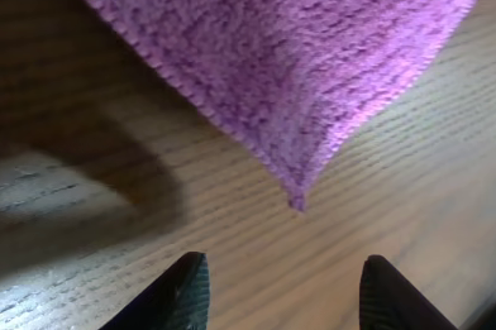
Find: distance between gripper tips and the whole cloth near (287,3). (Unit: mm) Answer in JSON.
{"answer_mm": 63}
